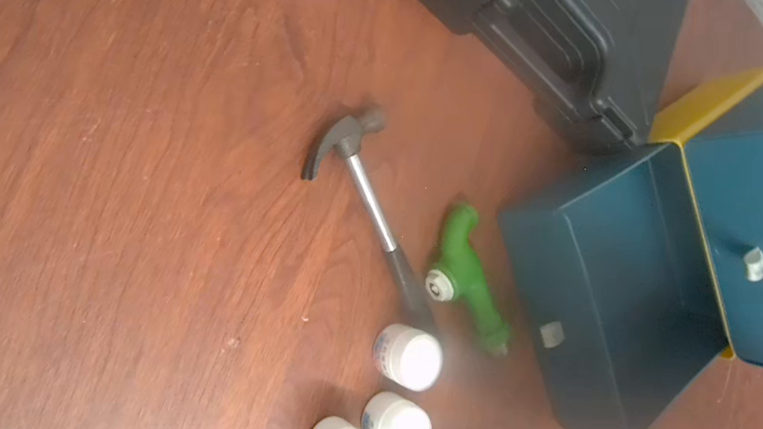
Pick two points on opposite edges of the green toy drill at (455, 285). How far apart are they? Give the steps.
True size ≈ 4.2 cm
Edge pixels: (429, 293), (485, 277)
Apparent size = √((485 − 429)² + (293 − 277)²) = 58 px
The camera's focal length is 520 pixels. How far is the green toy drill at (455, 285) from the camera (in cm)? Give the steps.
Depth = focal length × true size / apparent size = 520 × 4.2 / 58 = 37.7 cm
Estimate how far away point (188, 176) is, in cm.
29.1
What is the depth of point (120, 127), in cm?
27.4
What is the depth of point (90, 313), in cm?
26.4
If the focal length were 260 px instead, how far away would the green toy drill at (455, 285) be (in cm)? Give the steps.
Depth = focal length × true size / apparent size = 260 × 4.2 / 58 = 18.8 cm
